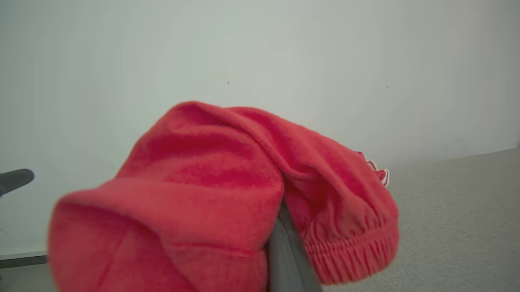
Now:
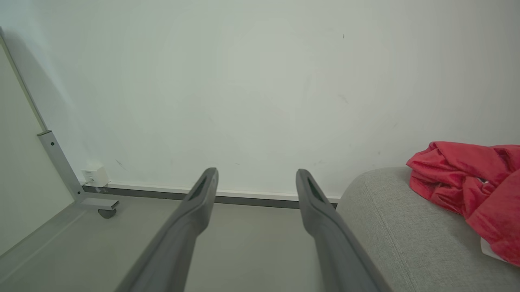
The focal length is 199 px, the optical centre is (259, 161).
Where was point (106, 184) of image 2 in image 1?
out of view
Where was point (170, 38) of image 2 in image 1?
[52, 88]
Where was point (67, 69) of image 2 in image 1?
out of view
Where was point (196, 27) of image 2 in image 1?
[81, 77]
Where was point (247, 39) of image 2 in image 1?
[138, 88]
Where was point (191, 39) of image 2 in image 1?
[77, 88]
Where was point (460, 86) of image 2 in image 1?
[322, 118]
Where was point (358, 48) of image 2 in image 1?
[240, 93]
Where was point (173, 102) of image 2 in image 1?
[62, 151]
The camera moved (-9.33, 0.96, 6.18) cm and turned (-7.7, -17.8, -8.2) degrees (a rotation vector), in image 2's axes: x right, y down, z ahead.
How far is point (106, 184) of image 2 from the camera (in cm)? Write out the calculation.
In image 1: out of view, so can't triangulate
Estimated depth ≈ 92.2 cm
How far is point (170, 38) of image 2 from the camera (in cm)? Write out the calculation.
In image 1: (52, 88)
Lens distortion: too large to triangulate
Estimated depth ≈ 58.3 cm
